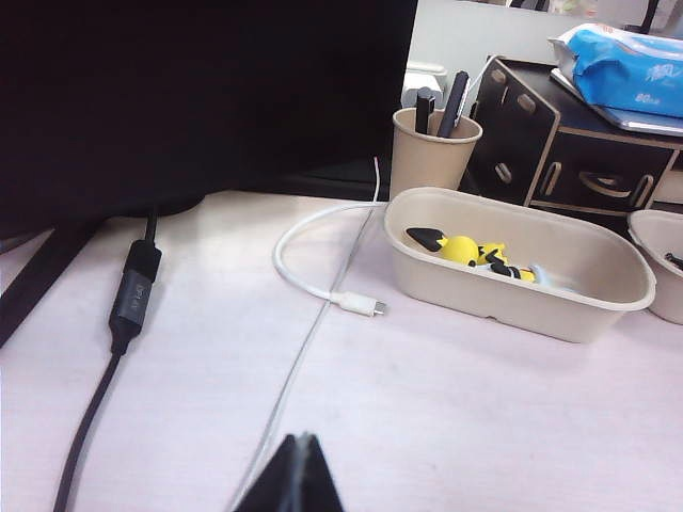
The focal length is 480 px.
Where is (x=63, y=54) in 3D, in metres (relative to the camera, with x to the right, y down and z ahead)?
(-0.154, -0.108, 0.260)

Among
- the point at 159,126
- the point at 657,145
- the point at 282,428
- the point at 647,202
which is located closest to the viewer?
the point at 282,428

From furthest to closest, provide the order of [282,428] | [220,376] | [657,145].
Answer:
[657,145] > [220,376] > [282,428]

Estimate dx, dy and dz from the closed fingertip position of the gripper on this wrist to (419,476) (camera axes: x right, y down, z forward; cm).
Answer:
(4.4, 7.1, 14.7)

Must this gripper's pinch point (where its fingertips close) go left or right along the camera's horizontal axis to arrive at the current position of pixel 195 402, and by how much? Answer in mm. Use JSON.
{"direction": "left", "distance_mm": 74}

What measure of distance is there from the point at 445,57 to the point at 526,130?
20.9cm

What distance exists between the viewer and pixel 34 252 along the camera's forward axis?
1.135 ft

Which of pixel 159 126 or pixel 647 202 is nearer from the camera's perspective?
pixel 159 126

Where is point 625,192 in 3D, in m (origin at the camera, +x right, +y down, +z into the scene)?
(0.227, -0.054, 0.402)

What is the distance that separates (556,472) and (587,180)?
0.791 ft

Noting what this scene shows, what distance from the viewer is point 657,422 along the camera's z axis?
28.9 cm

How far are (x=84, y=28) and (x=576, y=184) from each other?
36.3cm

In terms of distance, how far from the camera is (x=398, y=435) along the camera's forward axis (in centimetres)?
26.0

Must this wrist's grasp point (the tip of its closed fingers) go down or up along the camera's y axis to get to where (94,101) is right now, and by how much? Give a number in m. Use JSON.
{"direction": "up", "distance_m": 0.128}

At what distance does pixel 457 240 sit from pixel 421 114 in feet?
0.332

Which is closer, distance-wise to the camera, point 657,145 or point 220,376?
point 220,376

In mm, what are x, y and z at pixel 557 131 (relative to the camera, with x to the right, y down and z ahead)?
(161, -98, 379)

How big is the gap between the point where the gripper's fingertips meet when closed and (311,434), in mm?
169

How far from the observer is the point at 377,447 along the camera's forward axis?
0.253 meters

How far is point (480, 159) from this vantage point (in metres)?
0.518

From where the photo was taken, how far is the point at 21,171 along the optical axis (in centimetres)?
28.1

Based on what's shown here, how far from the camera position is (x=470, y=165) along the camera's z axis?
1.814 feet

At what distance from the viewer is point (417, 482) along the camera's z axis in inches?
9.41

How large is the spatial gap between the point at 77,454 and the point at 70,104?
0.188 m

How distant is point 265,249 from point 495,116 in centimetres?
27.3

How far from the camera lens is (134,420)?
0.250 metres

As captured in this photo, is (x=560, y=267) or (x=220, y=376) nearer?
(x=220, y=376)
